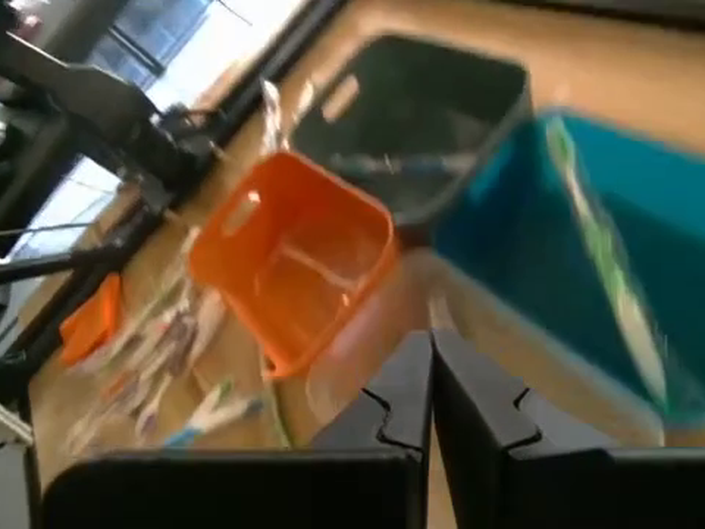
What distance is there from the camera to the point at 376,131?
1.607 feet

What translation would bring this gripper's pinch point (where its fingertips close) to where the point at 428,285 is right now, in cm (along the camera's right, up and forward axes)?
(3.7, 0.3, 24.3)

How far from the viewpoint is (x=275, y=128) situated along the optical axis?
1.992ft

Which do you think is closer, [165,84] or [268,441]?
[268,441]

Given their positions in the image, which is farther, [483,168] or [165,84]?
[165,84]

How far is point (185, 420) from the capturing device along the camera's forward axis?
0.47 metres

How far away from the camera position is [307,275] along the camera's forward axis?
459mm

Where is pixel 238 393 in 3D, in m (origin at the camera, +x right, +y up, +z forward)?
(-0.104, -0.118, 0.448)

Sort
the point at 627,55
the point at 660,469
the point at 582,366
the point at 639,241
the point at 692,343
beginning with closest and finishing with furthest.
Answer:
the point at 660,469 → the point at 582,366 → the point at 692,343 → the point at 639,241 → the point at 627,55

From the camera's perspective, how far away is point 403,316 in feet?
1.18

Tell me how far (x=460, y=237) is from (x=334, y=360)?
0.12m

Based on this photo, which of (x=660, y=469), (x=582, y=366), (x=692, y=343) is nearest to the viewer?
(x=660, y=469)

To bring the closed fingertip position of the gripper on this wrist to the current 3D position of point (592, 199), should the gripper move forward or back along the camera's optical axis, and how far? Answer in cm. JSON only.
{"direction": "forward", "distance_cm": 18.1}

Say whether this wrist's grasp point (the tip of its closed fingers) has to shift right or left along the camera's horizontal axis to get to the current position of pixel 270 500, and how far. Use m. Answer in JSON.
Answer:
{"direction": "left", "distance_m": 0.026}

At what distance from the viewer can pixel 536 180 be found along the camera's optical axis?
0.35 m

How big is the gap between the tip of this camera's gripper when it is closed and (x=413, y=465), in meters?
0.07

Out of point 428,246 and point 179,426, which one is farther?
point 179,426

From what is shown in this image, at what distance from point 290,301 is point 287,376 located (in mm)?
142

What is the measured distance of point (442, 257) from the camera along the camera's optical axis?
12.23 inches

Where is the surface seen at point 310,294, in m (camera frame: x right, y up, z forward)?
(-0.038, -0.028, 0.446)

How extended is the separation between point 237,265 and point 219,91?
0.37m

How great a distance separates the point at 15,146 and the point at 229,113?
0.60 meters

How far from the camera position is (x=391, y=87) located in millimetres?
470

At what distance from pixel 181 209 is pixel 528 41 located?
0.47 m

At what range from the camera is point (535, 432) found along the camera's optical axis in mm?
59

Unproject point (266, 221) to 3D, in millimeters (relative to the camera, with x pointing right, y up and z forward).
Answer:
(-84, 43, 481)

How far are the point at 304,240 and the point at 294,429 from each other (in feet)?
0.60
